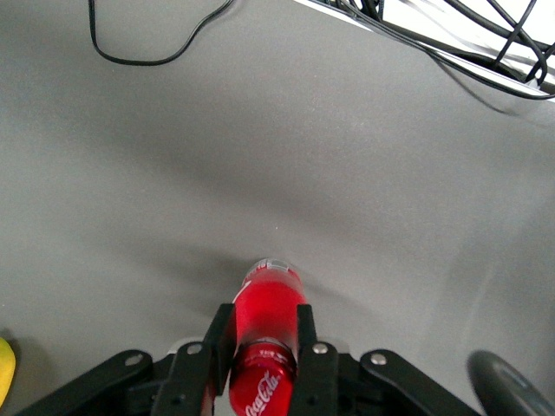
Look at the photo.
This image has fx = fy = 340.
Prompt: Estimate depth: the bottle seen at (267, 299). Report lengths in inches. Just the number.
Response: 7.3

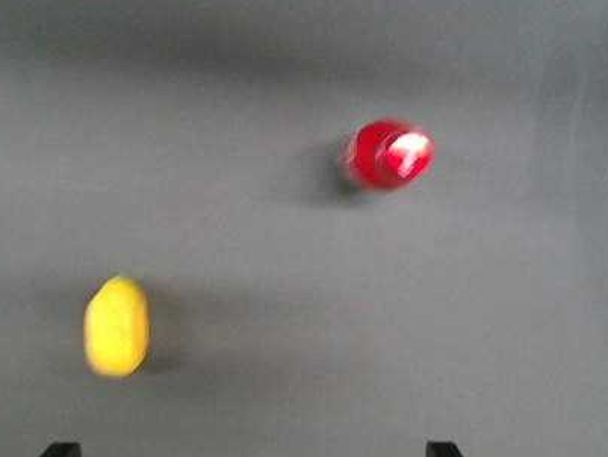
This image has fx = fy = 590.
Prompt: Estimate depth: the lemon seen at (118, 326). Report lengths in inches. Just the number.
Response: 19.0

